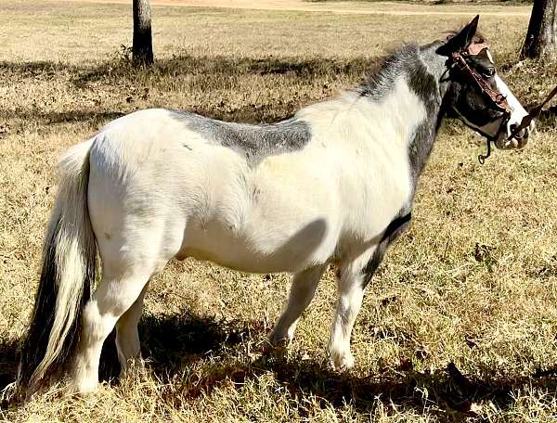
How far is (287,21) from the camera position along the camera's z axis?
111ft

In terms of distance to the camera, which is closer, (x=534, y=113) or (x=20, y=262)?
(x=534, y=113)

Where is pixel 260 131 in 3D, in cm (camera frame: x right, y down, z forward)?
(-10, -43, 349)

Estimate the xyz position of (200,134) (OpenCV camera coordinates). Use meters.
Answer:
(-0.39, -0.39, 3.31)

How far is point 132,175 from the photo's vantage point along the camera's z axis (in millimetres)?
3168

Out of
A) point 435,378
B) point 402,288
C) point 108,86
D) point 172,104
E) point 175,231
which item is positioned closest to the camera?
point 175,231

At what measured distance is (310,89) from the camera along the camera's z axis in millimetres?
11578

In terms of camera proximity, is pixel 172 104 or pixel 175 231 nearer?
pixel 175 231

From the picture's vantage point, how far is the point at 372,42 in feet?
71.2

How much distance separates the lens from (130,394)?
363 centimetres

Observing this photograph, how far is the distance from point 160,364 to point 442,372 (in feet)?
5.75

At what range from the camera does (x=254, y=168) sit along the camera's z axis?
334cm

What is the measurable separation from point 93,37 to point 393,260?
22.0 m

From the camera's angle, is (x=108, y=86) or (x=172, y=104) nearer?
(x=172, y=104)

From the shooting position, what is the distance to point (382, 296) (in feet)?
16.4

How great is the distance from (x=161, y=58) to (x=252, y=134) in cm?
1342

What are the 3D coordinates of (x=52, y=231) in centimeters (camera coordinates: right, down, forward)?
(-117, 10, 337)

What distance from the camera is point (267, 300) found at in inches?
195

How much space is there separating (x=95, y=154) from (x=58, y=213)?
0.38 meters

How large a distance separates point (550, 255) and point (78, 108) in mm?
8050

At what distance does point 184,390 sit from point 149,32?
496 inches

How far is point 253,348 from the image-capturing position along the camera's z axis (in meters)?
4.32

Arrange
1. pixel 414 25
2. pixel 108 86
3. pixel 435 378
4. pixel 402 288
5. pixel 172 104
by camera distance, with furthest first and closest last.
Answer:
pixel 414 25 → pixel 108 86 → pixel 172 104 → pixel 402 288 → pixel 435 378
